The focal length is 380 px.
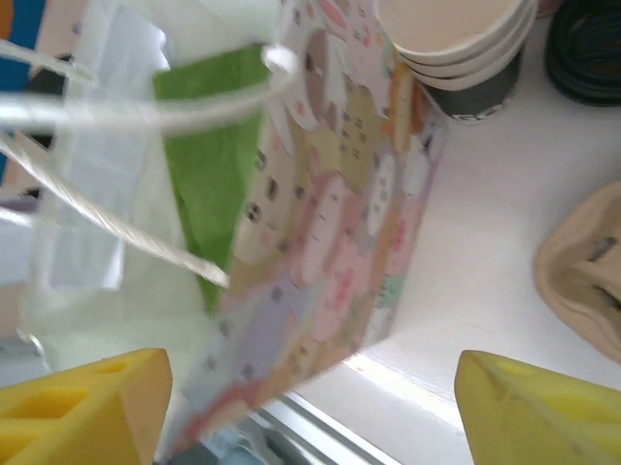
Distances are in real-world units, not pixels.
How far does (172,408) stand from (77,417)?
69mm

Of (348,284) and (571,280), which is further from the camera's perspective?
(571,280)

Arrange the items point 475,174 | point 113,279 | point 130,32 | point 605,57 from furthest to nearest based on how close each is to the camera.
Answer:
point 475,174
point 605,57
point 113,279
point 130,32

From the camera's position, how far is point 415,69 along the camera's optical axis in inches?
9.25

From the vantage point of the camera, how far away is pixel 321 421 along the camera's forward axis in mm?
391

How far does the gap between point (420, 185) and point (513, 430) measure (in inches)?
10.40

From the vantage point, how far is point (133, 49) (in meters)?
0.196

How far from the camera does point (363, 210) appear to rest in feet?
0.708

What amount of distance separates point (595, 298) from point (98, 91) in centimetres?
32.5

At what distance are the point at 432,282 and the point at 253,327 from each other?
23.8cm

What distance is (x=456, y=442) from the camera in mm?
324

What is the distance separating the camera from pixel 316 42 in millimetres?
142

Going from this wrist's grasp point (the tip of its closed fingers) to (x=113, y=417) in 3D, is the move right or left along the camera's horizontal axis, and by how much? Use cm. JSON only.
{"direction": "left", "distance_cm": 3.7}

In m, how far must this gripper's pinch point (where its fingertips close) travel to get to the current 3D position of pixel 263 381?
0.088

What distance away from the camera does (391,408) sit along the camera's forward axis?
0.356 m

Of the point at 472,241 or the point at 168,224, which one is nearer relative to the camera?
the point at 168,224

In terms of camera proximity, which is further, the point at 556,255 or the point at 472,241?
the point at 472,241

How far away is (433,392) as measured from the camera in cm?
33.7

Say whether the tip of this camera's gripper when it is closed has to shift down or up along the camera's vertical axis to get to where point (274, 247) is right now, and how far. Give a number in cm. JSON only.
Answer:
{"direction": "up", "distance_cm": 2.8}

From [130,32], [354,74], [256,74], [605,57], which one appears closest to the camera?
[354,74]

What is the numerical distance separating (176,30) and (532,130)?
28.1cm

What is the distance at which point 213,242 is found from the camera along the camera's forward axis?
257mm

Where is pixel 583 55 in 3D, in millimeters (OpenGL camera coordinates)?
(201, 129, -276)

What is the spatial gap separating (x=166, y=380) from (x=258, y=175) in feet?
0.213

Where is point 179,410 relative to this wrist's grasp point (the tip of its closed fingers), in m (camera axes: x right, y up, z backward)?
(-0.044, -0.026, -0.033)

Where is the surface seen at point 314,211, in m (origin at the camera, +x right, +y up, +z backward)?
(0.003, 0.009, -0.164)

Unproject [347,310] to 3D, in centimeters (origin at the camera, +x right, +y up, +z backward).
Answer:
(2.5, -5.0, -24.2)
